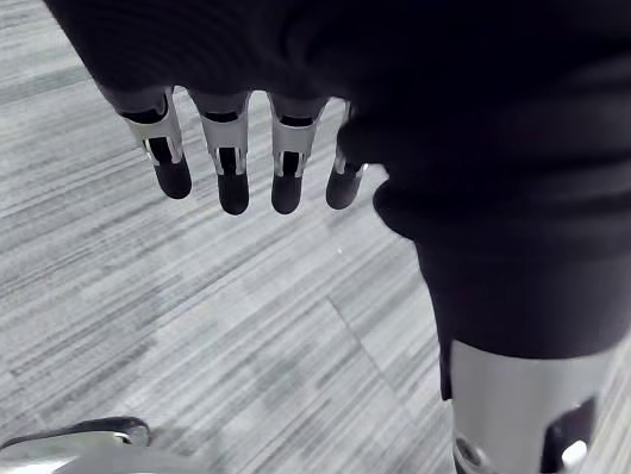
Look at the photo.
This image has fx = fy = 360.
(1) depth of the surface at (335, 456)
Give it in centimeters. No need to be exact. Just the number.
Solution: 60
(2) From the viewpoint of this shot, is the surface at (245, 78) under 5 cm away? (yes/no)
Solution: No
(3) Range to the surface at (277, 390) in centimeters? No need to be exact. Just the number.
Solution: 60
(4) Give me the range from the camera to the surface at (504, 426). Give it in centimeters. No need to be exact. Just the number.
Solution: 10
(5) Checking: how far is the surface at (155, 49) from my camera right now in centimeters? No need to be exact. Just the number.
Solution: 6
